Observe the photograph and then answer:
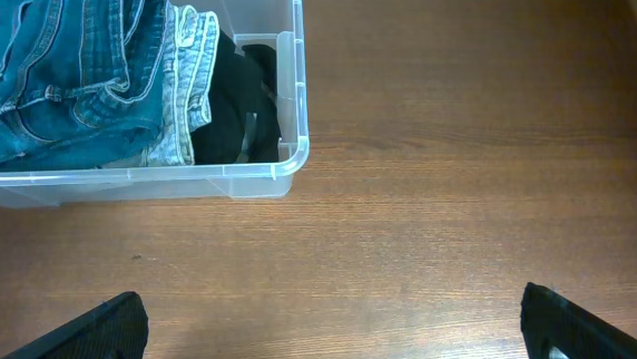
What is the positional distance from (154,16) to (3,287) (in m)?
0.338

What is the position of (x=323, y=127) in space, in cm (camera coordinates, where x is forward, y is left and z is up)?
(47.8, -0.7, 6.8)

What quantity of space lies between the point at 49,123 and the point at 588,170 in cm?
60.8

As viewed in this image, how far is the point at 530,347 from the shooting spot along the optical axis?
0.085m

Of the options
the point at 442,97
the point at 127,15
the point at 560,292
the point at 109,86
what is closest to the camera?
the point at 109,86

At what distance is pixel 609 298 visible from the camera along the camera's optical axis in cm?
42.2

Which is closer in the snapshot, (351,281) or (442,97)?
(351,281)

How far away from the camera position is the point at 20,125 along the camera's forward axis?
0.292 metres

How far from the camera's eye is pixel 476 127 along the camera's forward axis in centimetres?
49.0

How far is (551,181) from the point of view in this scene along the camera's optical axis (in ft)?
1.537

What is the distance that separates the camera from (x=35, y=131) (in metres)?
0.292

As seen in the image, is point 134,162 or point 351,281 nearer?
point 134,162

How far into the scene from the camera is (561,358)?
0.233 ft

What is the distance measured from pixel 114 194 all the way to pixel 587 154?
1.973ft

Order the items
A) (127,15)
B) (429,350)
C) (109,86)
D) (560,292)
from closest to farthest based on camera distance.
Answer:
(109,86)
(127,15)
(429,350)
(560,292)

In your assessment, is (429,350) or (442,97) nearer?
(429,350)

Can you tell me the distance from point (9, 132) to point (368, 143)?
1.205 feet

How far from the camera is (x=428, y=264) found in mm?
424

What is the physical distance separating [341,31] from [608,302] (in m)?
0.488

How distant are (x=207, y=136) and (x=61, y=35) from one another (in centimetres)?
15.8

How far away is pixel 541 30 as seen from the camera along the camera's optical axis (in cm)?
55.3

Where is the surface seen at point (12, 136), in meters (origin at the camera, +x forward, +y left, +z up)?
(0.298, 0.255, 0.036)

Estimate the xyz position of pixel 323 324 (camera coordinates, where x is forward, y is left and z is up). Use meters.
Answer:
(0.397, -0.006, -0.160)
